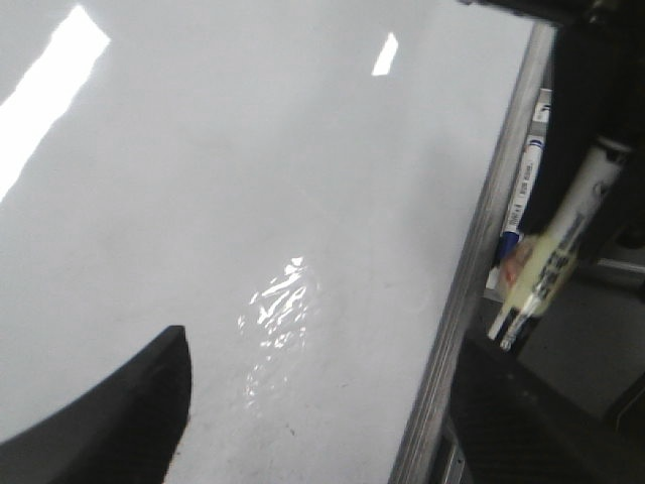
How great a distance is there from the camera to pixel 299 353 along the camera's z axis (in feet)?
0.832

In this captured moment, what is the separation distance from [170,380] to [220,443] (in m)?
0.158

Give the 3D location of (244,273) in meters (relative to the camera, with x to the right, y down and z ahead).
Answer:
(-0.040, 0.026, 0.251)

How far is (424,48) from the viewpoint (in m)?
0.329

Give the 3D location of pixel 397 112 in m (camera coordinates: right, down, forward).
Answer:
(0.046, -0.068, 0.311)

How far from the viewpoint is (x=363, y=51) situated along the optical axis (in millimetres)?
308

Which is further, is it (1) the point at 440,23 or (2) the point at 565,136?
(1) the point at 440,23

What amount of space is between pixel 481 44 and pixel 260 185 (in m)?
0.198

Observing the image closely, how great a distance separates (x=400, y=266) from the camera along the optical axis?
0.287 metres

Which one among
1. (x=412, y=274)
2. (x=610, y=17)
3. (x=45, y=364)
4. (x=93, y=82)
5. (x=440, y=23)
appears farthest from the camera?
(x=440, y=23)

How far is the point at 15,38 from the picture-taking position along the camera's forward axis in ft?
0.765

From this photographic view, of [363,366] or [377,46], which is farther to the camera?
[377,46]

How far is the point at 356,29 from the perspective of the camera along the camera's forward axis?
0.309 m

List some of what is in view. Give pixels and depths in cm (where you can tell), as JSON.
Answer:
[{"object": "rail", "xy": [484, 253], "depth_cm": 30.5}, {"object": "blue-and-white pen", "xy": [524, 187]}, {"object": "board", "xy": [253, 182], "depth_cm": 26.3}]

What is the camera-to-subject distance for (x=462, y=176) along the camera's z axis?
319mm

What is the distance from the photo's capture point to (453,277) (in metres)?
0.298

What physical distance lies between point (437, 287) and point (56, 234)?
20.1 centimetres

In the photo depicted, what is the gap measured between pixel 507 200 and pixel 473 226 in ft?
0.099
